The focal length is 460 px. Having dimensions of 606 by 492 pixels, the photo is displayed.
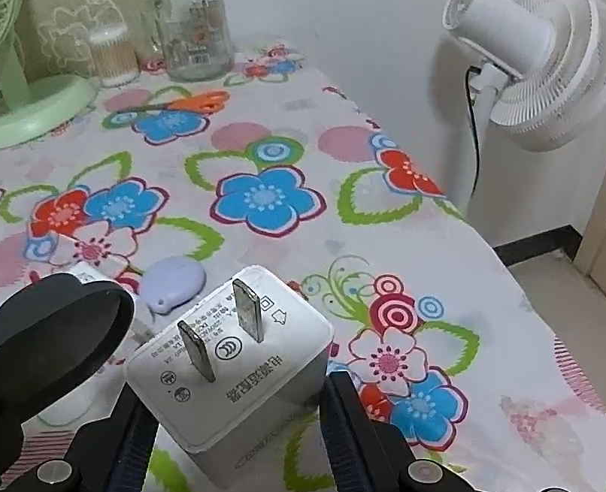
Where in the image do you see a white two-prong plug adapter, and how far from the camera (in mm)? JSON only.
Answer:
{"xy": [236, 376], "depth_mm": 85}

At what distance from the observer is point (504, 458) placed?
0.596 ft

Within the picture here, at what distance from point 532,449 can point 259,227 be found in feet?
0.70

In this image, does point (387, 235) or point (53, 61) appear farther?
point (53, 61)

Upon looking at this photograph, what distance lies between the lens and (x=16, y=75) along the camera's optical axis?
17.90 inches

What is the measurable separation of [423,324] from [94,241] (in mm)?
228

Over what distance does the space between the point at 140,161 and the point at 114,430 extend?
33.6 centimetres

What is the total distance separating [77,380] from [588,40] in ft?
2.20

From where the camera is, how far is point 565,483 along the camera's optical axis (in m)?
0.17

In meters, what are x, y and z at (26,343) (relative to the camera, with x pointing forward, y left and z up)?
(0.111, 0.077, -0.027)

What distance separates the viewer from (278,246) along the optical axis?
0.29 meters

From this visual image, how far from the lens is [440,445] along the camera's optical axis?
190mm

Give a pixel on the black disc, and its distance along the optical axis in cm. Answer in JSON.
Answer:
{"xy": [48, 354], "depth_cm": 12.0}

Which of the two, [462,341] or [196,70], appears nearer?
[462,341]

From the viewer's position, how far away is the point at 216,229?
30.7 cm

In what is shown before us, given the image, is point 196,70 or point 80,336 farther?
point 196,70

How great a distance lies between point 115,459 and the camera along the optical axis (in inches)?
2.97

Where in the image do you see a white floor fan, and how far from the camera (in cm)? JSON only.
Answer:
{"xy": [537, 61], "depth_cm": 57.7}

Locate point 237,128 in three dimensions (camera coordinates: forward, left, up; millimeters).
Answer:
(416, 59, 110)

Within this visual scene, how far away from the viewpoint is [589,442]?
0.594ft
